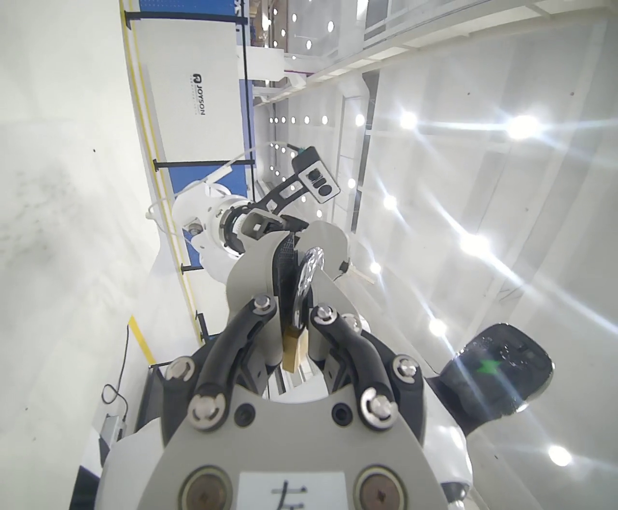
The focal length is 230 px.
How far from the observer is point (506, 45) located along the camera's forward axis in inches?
96.12

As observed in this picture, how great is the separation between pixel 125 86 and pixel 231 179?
2.879m

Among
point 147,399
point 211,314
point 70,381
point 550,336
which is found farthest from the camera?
point 211,314

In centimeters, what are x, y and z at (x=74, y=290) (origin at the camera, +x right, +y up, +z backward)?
(-27.2, -4.2, -26.2)

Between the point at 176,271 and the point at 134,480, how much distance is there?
3635mm

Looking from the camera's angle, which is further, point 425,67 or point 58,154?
point 425,67

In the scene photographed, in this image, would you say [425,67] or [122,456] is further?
[425,67]

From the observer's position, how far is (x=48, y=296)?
21.8 centimetres

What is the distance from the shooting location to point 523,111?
8.096 ft

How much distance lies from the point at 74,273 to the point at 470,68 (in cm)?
445.0

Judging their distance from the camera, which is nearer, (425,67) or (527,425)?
(527,425)

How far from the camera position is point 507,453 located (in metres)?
2.839

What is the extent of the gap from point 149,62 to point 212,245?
10.435ft

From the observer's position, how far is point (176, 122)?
264.0 centimetres

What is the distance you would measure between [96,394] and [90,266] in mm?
174

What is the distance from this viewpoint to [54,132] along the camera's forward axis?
0.239 m

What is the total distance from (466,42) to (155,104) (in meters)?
4.049

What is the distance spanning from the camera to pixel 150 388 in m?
1.962

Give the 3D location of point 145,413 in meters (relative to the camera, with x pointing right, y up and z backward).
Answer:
(-1.258, -1.268, -1.773)

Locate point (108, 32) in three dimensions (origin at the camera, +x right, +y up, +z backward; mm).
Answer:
(-343, 399, -363)

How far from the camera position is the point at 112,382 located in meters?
1.486

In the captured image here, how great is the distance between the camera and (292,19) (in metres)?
5.582

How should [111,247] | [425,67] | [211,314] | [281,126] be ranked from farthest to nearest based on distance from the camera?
[281,126] > [211,314] > [425,67] > [111,247]
